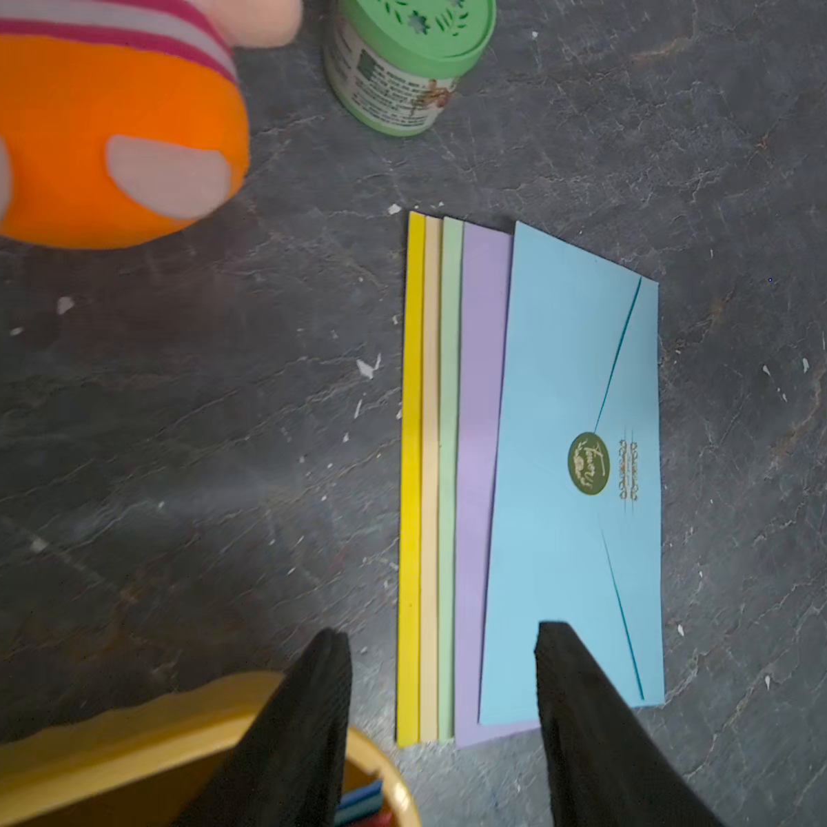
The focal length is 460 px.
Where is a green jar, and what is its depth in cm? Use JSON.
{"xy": [400, 47], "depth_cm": 18.2}
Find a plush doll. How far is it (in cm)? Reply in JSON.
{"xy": [65, 113], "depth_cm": 12.1}
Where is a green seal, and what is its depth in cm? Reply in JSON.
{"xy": [589, 457], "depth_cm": 24.9}
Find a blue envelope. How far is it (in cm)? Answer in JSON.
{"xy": [575, 529], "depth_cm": 23.9}
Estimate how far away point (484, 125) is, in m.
0.25
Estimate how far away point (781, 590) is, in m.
0.30
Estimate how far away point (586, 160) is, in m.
0.28
